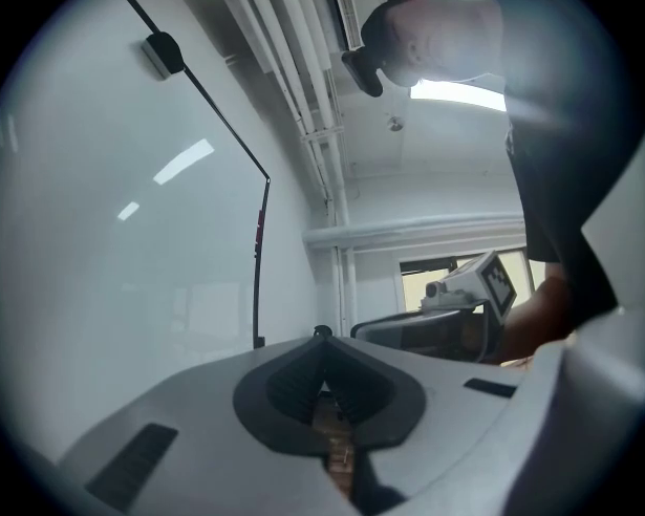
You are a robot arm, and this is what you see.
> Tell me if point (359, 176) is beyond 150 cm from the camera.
Yes.
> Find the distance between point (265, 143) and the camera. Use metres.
1.141 m.
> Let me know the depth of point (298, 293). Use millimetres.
1581 mm.
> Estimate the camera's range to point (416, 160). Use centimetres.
214.2 cm.
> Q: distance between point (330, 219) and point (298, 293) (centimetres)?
112.2 cm.
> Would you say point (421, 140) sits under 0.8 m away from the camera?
No.
